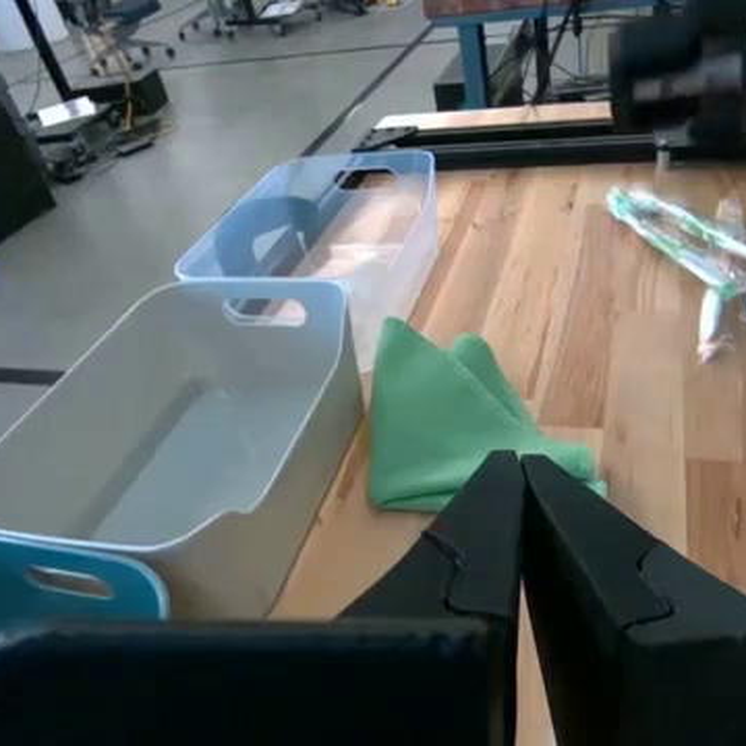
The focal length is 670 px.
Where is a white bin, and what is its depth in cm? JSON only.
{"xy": [166, 465], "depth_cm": 40.8}
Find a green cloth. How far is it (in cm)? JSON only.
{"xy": [450, 415], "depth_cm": 38.9}
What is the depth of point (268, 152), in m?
3.539
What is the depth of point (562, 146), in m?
0.680
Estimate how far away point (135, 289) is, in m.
2.534
